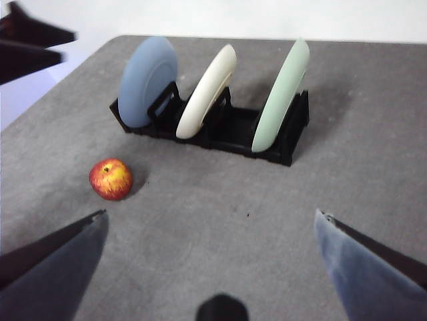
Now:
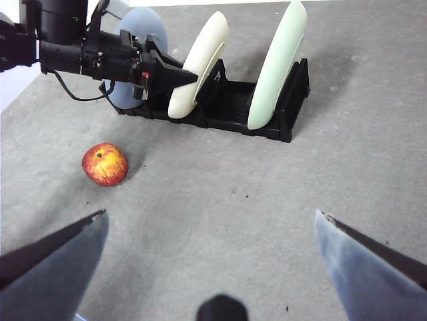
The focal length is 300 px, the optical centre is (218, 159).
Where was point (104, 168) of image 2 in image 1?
[110, 182]
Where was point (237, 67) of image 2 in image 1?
[241, 95]
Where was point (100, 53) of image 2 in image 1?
moved
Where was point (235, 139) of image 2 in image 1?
[237, 161]
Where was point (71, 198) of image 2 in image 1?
[73, 210]
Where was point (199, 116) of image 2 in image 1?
[205, 137]
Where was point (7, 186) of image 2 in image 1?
[9, 196]
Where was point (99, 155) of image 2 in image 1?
[107, 169]
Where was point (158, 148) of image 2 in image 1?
[163, 166]
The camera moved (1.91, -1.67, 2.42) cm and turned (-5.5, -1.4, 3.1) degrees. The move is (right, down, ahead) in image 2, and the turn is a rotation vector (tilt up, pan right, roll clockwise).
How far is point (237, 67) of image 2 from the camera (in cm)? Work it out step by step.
In image 1: (241, 95)
Lens distortion: small
Corrected for the turn = (241, 95) rotated by (5.5, 1.4, -3.1) degrees = (245, 63)
Parallax in x = 245 - 237 = 8 px, too small to triangulate
Depth by eye: about 65.0 cm
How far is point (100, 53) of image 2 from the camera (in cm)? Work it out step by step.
In image 1: it moved, so can't triangulate
Depth by eye: about 37.4 cm
